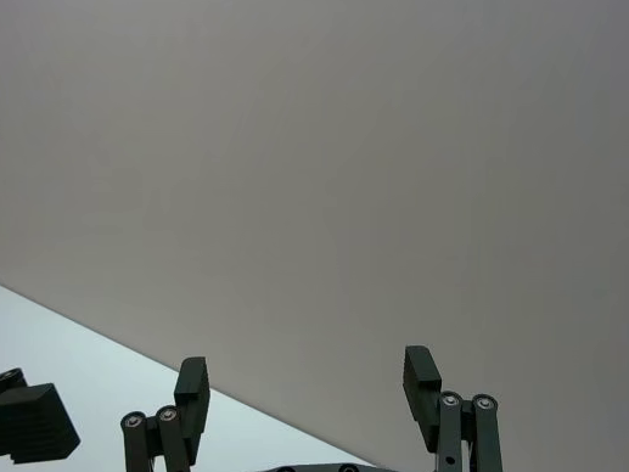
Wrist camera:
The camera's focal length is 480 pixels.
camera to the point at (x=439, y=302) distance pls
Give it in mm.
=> 360
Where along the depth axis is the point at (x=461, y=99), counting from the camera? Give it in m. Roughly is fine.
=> 0.31
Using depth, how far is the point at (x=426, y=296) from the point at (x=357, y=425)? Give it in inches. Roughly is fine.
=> 6
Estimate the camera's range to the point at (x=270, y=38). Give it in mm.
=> 379
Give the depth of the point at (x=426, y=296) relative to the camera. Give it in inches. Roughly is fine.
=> 14
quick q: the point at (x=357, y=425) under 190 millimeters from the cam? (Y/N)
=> N.
